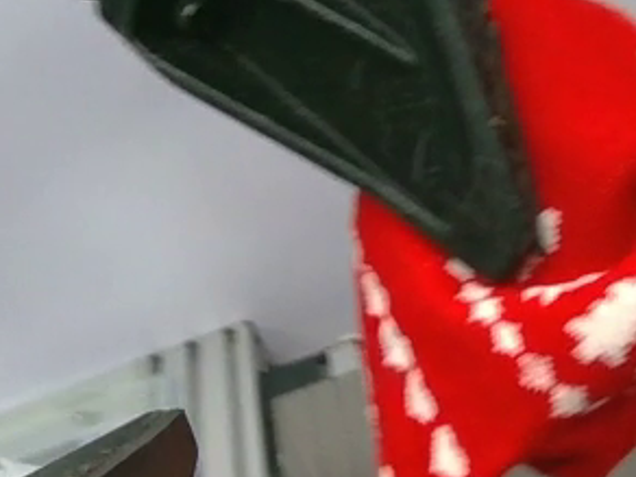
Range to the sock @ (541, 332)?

Roughly 0.136 metres

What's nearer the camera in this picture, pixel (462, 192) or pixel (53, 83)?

Pixel (462, 192)

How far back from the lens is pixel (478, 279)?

Roughly 0.150 metres

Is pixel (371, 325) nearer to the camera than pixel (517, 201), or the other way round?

Pixel (517, 201)

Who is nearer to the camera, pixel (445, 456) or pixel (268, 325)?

Pixel (445, 456)

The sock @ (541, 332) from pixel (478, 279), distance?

Roughly 0.017 metres

